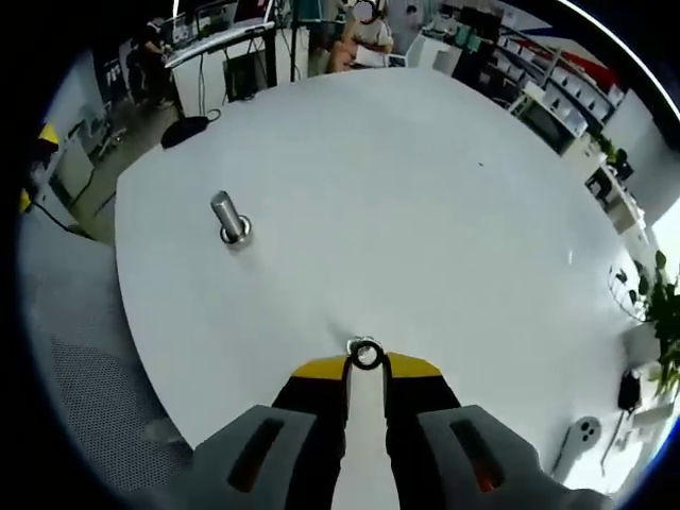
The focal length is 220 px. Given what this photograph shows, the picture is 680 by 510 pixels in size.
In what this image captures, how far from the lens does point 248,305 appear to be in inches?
7.46

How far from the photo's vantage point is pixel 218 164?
10.53 inches

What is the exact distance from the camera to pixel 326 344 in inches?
7.26

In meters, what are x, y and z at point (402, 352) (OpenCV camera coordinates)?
(0.042, 0.087, 0.189)

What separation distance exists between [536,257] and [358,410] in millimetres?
325

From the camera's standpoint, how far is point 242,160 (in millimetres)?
274

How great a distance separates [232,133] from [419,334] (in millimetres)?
412

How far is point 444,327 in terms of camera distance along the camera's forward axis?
20.5 cm

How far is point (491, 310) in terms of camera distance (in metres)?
0.219

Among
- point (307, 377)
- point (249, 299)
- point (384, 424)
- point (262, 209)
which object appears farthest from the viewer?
point (262, 209)

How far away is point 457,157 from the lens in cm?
34.3

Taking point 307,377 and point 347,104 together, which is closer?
point 307,377

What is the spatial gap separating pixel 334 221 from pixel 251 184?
12.2cm

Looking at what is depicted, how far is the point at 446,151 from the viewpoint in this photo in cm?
34.6

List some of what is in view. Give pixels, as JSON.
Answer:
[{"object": "washer", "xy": [367, 355]}]

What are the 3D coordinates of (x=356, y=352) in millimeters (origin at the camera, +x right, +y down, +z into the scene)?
(0, 54, 119)

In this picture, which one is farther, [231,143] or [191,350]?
[231,143]

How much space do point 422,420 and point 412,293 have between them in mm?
168
